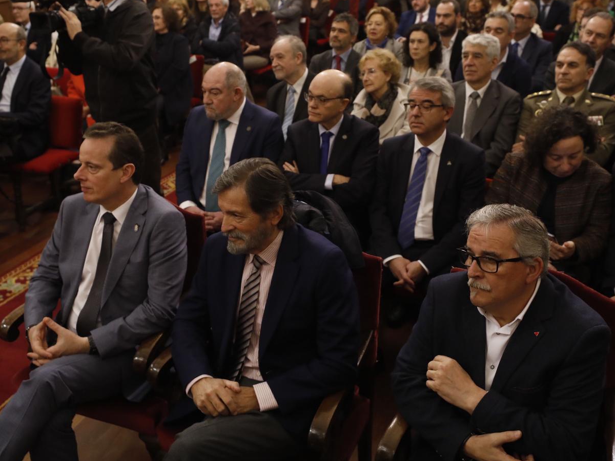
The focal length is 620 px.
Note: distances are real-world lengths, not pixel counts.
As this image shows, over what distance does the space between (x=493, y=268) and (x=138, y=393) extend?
4.36ft

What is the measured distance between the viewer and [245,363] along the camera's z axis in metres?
2.17

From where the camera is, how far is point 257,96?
7.80 meters

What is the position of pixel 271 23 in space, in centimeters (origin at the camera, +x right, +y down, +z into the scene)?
(-43, -248, 731)

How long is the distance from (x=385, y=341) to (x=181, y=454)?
157cm

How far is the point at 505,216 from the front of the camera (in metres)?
1.72

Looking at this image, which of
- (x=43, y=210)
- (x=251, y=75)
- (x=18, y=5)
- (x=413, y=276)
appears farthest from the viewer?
(x=251, y=75)

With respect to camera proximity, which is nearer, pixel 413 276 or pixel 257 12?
pixel 413 276

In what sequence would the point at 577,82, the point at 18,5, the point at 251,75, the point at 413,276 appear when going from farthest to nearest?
1. the point at 251,75
2. the point at 18,5
3. the point at 577,82
4. the point at 413,276

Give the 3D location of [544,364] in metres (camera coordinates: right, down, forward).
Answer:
(0.66, 0.37, 1.72)

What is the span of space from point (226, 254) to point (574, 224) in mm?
1510

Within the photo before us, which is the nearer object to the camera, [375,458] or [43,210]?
[375,458]

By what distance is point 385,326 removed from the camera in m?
3.36

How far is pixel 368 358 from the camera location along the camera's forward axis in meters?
2.13

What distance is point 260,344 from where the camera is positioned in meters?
2.07

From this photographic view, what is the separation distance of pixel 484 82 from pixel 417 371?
234 centimetres

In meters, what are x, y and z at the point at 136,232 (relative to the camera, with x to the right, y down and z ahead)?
(-0.65, 0.01, 2.32)

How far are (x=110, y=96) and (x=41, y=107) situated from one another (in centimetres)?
106

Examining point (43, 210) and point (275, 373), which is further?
point (43, 210)

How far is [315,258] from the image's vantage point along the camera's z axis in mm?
2027

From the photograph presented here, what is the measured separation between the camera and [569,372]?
5.56 feet

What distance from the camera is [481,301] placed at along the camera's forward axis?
1.74 meters

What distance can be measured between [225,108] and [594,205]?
5.96ft
